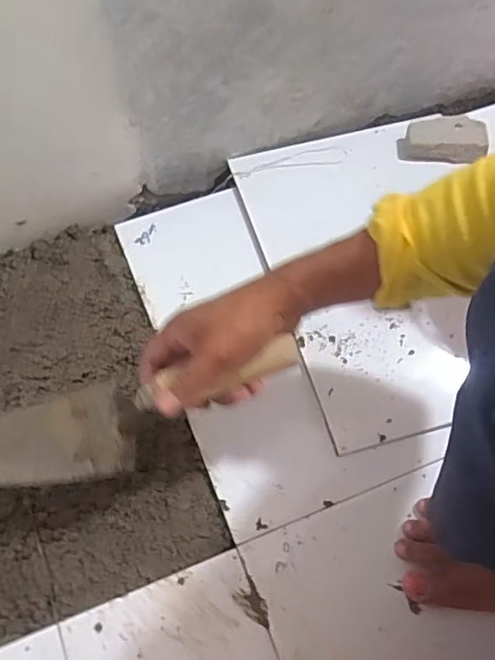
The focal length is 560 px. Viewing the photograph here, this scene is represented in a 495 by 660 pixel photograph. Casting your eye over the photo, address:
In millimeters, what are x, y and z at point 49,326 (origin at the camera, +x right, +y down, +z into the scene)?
(-222, -4, 620)

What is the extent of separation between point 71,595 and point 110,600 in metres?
0.035

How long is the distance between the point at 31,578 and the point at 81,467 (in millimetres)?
129

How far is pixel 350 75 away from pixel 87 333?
44.3cm

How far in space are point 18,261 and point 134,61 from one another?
0.264 meters

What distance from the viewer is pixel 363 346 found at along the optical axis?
1.990 feet

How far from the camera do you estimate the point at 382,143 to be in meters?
0.746

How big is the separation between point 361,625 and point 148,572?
0.198 meters

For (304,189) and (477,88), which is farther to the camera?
(477,88)

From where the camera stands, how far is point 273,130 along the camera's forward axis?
2.345ft

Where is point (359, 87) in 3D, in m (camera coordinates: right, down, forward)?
(0.140, -0.304, 0.716)

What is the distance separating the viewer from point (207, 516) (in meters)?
0.534

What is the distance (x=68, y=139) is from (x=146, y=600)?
0.476 metres

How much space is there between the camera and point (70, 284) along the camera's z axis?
25.29 inches

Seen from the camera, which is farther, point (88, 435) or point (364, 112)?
point (364, 112)

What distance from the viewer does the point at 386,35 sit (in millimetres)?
665

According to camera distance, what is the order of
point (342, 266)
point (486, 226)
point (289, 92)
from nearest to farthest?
1. point (486, 226)
2. point (342, 266)
3. point (289, 92)

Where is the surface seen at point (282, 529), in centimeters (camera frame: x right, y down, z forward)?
(3.4, 19.1, 52.6)

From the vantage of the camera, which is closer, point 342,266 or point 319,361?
point 342,266

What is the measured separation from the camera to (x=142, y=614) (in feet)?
1.611

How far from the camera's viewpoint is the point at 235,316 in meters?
0.444

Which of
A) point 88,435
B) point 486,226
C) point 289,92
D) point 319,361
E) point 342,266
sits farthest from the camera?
point 289,92

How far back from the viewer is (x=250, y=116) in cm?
67.6
